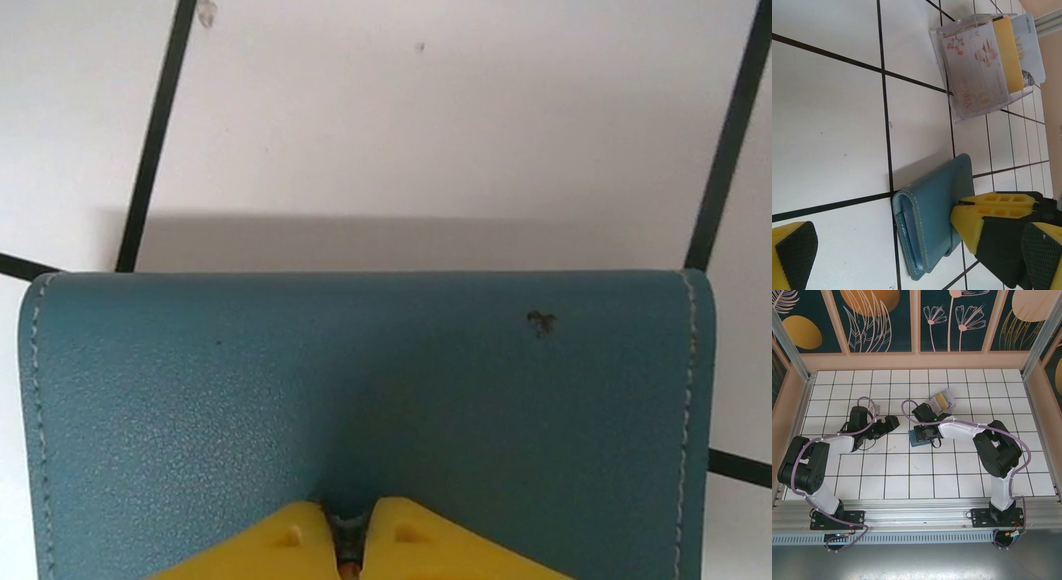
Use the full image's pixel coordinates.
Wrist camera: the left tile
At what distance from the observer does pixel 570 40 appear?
0.114 meters

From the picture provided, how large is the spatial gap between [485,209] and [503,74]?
2.4 centimetres

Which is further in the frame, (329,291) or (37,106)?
(37,106)

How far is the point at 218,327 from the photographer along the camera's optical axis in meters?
0.095

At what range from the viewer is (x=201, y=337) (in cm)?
9.5

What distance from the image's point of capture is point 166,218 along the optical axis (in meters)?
0.118

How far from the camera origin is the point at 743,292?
112mm

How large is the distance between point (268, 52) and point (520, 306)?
66 millimetres

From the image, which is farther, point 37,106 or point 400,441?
point 37,106

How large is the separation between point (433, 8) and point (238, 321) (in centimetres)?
6.6

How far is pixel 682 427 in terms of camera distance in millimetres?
95

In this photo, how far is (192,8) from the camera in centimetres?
11.8

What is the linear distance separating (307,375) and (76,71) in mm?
77

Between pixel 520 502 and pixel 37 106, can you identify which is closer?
pixel 520 502

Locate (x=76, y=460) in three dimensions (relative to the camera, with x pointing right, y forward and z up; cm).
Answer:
(-4.9, 9.6, -2.7)

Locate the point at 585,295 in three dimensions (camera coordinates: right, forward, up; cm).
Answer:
(2.9, 9.5, -0.1)

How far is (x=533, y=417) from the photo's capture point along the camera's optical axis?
0.311ft
